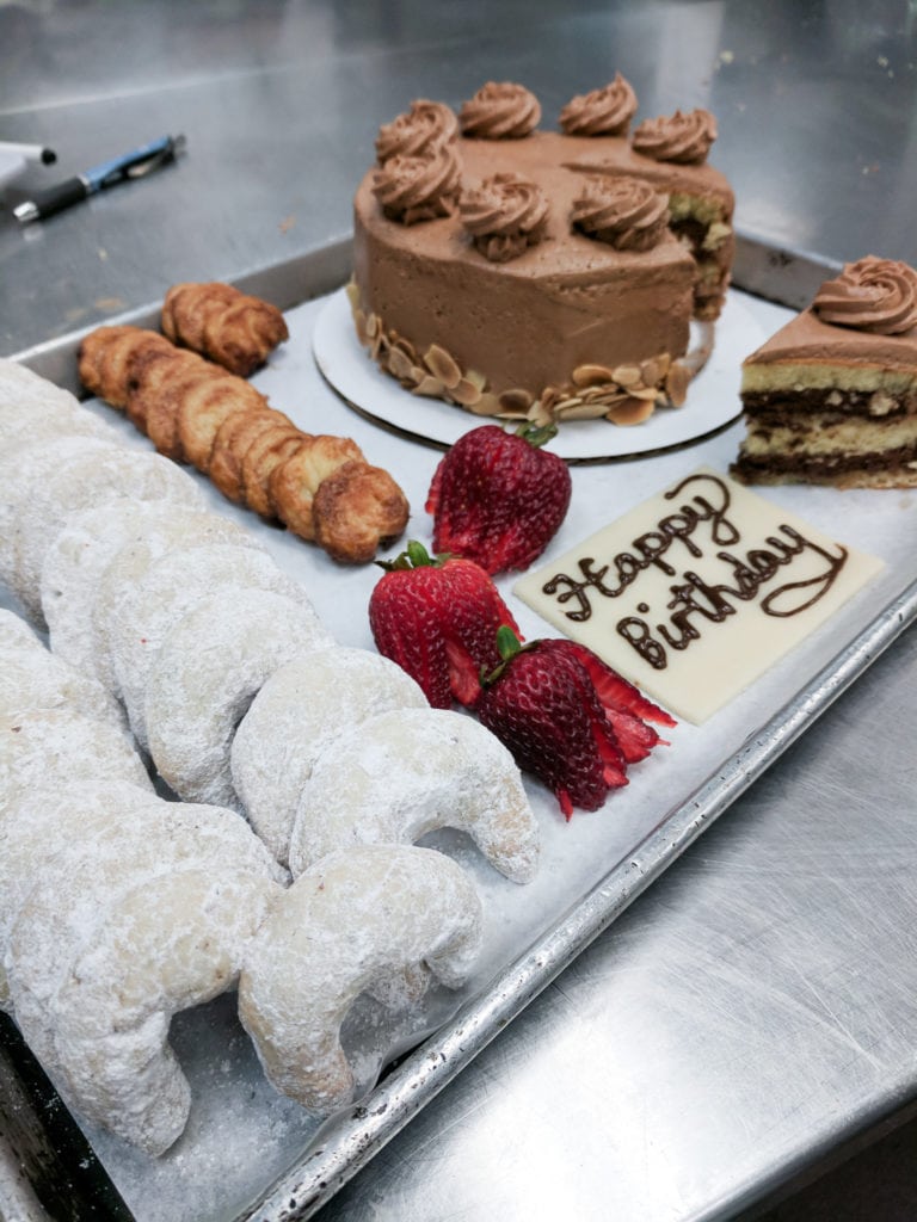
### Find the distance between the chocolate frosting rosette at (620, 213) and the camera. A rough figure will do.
0.61 meters

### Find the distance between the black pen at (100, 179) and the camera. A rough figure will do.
0.88 meters

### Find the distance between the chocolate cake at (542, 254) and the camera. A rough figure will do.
0.62 meters

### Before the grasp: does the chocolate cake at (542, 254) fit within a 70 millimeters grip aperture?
No

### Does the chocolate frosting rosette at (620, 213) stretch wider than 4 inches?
No

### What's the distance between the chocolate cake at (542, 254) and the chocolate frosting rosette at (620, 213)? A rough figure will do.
0.04 meters

